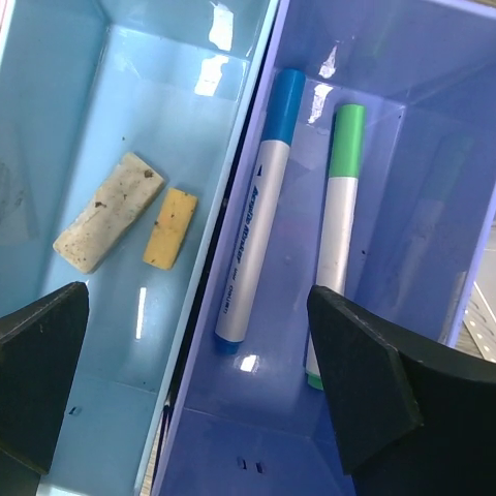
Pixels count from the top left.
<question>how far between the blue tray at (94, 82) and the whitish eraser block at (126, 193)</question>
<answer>approx 5.6cm</answer>
